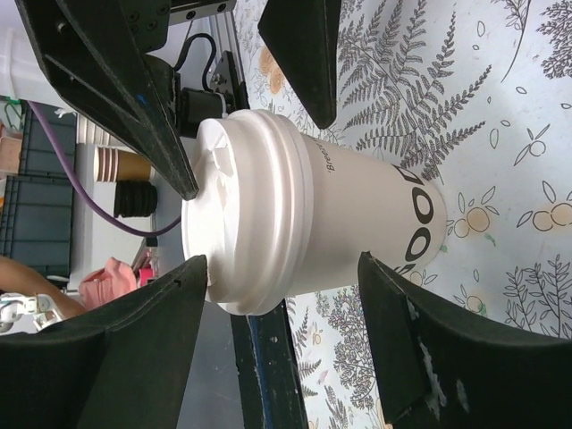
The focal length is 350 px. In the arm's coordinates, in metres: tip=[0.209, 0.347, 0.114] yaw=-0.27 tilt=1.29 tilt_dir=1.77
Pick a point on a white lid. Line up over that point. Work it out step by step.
White lid: pixel (247, 219)
Spot straight below the gripper: (283, 263)
Error right in the image ≈ 0.019 m, after correcting for the viewing angle (in raw pixels, the point is left of the landing spot)
Error up in the image ≈ 0.015 m
Image right, in the arm's axes = (cos(yaw), sin(yaw)) = (cos(-0.27), sin(-0.27)) = (0.964, -0.267)
Image up, in the arm's axes = (-sin(yaw), cos(yaw)) = (0.267, 0.964)
Move = error right * image right + error up * image up = 0.019 * (0.964, -0.267) + 0.015 * (0.267, 0.964) = (0.022, 0.009) m
Target = tip + move = (0.209, 0.347) + (0.022, 0.009) = (0.231, 0.356) m
Distance to move = sqrt(0.022^2 + 0.009^2) = 0.024 m
Lined up to begin with (within 0.02 m)? 0.024 >= 0.02, so no
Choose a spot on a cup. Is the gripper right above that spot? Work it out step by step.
Cup: pixel (289, 207)
Spot straight below the gripper: (283, 263)
Error right in the image ≈ 0.025 m
Error up in the image ≈ 0.018 m
Image right, in the arm's axes = (cos(yaw), sin(yaw)) = (cos(-0.27), sin(-0.27)) = (0.964, -0.267)
Image up, in the arm's axes = (-sin(yaw), cos(yaw)) = (0.267, 0.964)
Move = error right * image right + error up * image up = 0.025 * (0.964, -0.267) + 0.018 * (0.267, 0.964) = (0.029, 0.011) m
Target = tip + move = (0.209, 0.347) + (0.029, 0.011) = (0.238, 0.358) m
Distance to move = sqrt(0.029^2 + 0.011^2) = 0.031 m
Lined up (within 0.02 m)? 0.031 >= 0.02, so no
